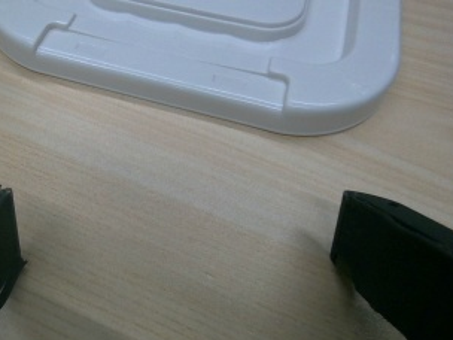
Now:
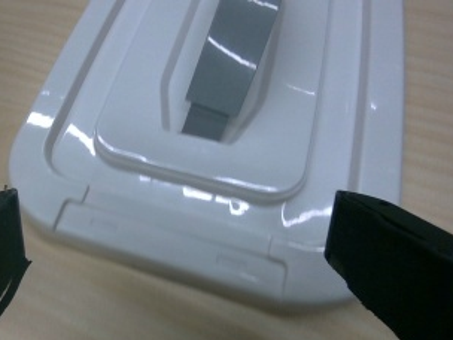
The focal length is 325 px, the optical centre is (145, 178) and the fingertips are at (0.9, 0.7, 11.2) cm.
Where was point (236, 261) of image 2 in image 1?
[232, 80]
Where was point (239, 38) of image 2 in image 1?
out of view
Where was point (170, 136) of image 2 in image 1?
out of view
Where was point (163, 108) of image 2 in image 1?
out of view
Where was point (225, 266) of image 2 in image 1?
[221, 83]
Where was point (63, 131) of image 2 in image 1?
out of view
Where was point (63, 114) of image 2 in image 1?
out of view
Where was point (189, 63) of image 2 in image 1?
out of view
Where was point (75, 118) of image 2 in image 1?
out of view
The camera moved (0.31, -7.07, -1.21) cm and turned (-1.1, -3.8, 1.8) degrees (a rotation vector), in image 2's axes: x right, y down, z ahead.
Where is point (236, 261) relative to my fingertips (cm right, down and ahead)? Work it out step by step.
Match in image 1: (232, 80)
Lens distortion: small
With the camera's turn undone = (232, 80) rotated by (1.1, 3.8, -1.8) degrees = (253, 68)
Disparity in y = 68 - 261 = -193 px
Pixels from centre = 68 - 178 = -110 px
Depth = (focal length × move down - pixels from centre × move ahead) / disparity = (325 × (-7.07) - (-110) × (-1.21)) / (-193) = (-2297.75 - 133.1) / (-193) = -2430.85 / (-193) = 12.6 cm
Right of the camera = (x - centre x) × depth / focal length = (236 - 145) × 12.6 / 325 = 3.5 cm
Down from the camera = (y - centre y) × depth / focal length = (261 - 178) × 12.6 / 325 = 3.2 cm
Offset = (right, down, depth) - fingertips = (3.5, 3.2, 12.6) - (0.9, 0.7, 11.2) = (2.6, 2.5, 1.4) cm
Between the fingers? no
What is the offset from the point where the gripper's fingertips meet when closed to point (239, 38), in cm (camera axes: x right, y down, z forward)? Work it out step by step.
Match in image 1: out of view, so can't triangulate
Depth ≈ 14.2 cm
Right of the camera = (x - centre x) × depth / focal length = (239 - 145) × 14.2 / 325 = 4.1 cm
Down from the camera = (y - centre y) × depth / focal length = (38 - 178) × 14.2 / 325 = -6.1 cm
Offset = (right, down, depth) - fingertips = (4.1, -6.1, 14.2) - (0.9, 0.7, 11.2) = (3.2, -6.8, 3.0) cm
Between the fingers? no
